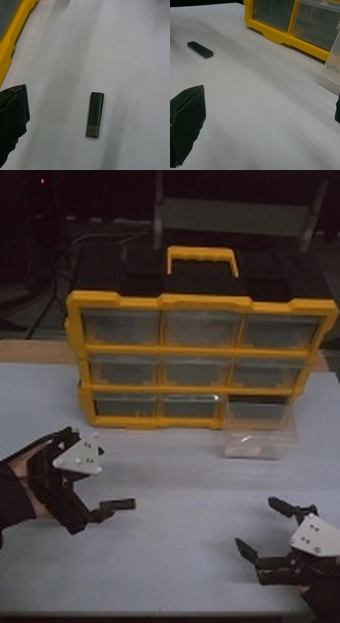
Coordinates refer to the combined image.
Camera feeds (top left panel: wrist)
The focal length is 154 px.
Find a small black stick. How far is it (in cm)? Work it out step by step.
Location: (96, 114)
Opposite edges: (91, 136), (97, 92)
Apparent size = √((97 − 91)² + (136 − 92)²) = 44 px
Real size ≈ 6.0 cm
Depth = focal length × real size ÷ apparent size = 154 × 6.0 ÷ 44 = 21.0 cm
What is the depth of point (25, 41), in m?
0.278
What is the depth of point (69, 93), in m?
0.230
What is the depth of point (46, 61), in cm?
25.7
